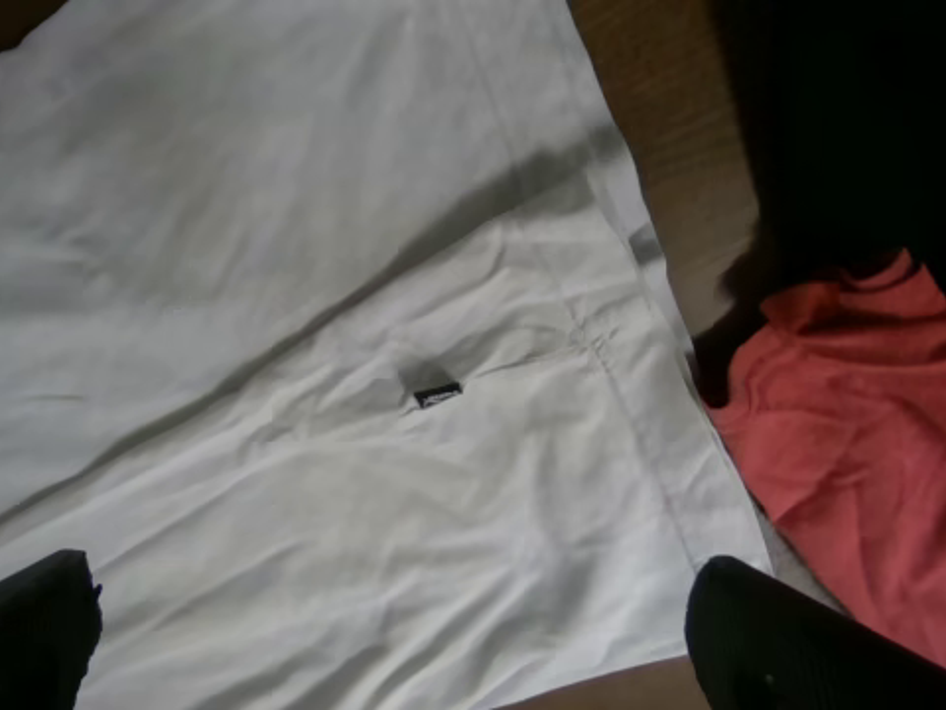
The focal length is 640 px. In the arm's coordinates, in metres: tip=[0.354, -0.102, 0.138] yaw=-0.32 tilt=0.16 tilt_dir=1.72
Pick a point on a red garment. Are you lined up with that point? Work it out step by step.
Red garment: at (874, 421)
Going straight down, the gripper lands at: (424, 338)
Error right in the picture ≈ 0.153 m
Error up in the picture ≈ -0.021 m
Picture right, in the arm's axes = (cos(yaw), sin(yaw)) = (cos(-0.32), sin(-0.32)) = (0.949, -0.315)
Picture up, in the arm's axes = (-sin(yaw), cos(yaw)) = (0.315, 0.949)
Move = error right × picture right + error up × picture up = 0.153 × (0.949, -0.315) + (-0.021) × (0.315, 0.949) = (0.139, -0.068) m
Goal = tip + move = (0.354, -0.102) + (0.139, -0.068) = (0.493, -0.170) m
Distance to move = √(0.139² + (-0.068)²) = 0.155 m
Lined up (within 0.02 m)? 0.155 ≥ 0.02, so no
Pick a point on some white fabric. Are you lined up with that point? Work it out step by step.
White fabric: at (54, 265)
Going straight down, the gripper lands at: (424, 338)
Error right in the picture ≈ -0.138 m
Error up in the picture ≈ 0.025 m
Picture right, in the arm's axes = (cos(yaw), sin(yaw)) = (cos(-0.32), sin(-0.32)) = (0.949, -0.315)
Picture up, in the arm's axes = (-sin(yaw), cos(yaw)) = (0.315, 0.949)
Move = error right × picture right + error up × picture up = -0.138 × (0.949, -0.315) + 0.025 × (0.315, 0.949) = (-0.123, 0.067) m
Goal = tip + move = (0.354, -0.102) + (-0.123, 0.067) = (0.231, -0.035) m
Distance to move = √((-0.123)² + 0.067²) = 0.140 m
Lined up (within 0.02 m)? 0.140 ≥ 0.02, so no
